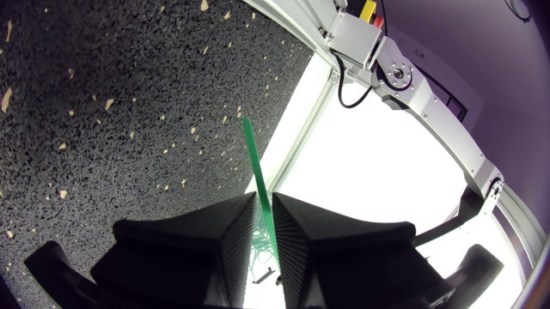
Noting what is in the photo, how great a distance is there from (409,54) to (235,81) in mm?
2732

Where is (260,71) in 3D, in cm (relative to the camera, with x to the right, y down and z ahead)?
(-0.6, -7.1, 18.0)

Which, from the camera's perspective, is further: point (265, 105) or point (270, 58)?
point (265, 105)

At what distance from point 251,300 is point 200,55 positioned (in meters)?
0.741

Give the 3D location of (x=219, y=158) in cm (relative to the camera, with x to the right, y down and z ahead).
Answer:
(-5.2, 1.5, 21.1)

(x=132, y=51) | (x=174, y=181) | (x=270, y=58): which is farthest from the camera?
(x=270, y=58)

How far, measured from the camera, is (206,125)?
0.513ft

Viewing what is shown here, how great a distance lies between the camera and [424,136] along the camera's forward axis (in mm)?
521

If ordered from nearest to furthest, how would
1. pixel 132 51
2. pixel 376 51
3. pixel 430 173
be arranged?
pixel 132 51 < pixel 376 51 < pixel 430 173

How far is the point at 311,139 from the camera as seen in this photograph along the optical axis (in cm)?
72.0

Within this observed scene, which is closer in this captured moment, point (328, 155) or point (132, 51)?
point (132, 51)

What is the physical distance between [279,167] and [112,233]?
2.170ft

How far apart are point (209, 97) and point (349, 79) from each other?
556 millimetres

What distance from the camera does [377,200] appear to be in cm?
66.0

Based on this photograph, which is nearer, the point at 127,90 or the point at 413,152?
the point at 127,90

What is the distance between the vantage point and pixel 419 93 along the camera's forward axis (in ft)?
0.629

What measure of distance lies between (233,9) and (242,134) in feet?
0.489

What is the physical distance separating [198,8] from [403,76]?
0.799ft

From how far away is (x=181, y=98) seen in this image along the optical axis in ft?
0.371

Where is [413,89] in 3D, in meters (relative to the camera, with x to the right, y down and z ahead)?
(0.192, -0.072, 0.195)

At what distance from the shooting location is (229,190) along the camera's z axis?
1.013ft

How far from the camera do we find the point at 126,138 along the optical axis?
8.9 centimetres

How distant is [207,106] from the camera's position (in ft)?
0.468
